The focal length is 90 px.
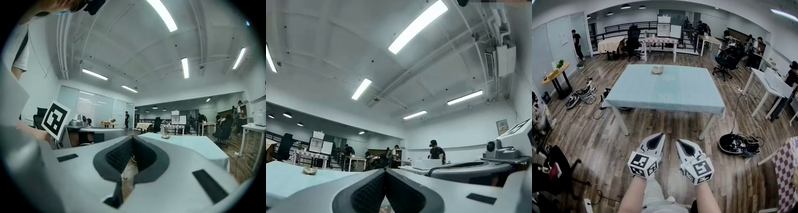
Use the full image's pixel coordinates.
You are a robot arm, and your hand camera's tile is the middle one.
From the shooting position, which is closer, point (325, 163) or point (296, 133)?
point (325, 163)

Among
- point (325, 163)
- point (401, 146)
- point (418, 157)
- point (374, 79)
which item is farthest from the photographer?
point (401, 146)

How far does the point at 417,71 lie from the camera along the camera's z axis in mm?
2878

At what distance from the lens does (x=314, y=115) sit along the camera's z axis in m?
2.766

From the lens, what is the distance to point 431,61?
8.488 ft

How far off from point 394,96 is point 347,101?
222.1cm

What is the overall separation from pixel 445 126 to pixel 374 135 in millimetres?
4619

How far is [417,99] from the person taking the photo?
416.4 centimetres

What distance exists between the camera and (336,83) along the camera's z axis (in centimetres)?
346.0

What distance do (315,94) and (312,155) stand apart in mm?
2614

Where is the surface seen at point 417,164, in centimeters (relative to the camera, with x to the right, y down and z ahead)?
(48.0, 137.1, 195.7)

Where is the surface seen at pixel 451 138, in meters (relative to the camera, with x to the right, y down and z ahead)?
(2.557, 1.408, 4.028)

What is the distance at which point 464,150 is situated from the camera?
3.437 metres

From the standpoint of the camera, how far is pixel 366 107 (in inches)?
180.78

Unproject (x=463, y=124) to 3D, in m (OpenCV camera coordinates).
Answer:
(2.981, 0.700, 3.880)

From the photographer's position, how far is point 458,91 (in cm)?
338.8

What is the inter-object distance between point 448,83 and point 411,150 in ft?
13.422

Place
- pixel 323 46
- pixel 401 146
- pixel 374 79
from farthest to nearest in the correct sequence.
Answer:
pixel 401 146 → pixel 374 79 → pixel 323 46

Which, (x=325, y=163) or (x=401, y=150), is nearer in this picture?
(x=325, y=163)

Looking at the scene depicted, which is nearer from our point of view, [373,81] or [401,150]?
[373,81]

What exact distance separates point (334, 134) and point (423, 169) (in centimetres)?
558.7

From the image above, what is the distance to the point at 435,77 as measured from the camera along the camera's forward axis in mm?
3066

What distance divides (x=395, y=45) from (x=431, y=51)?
4.113 feet
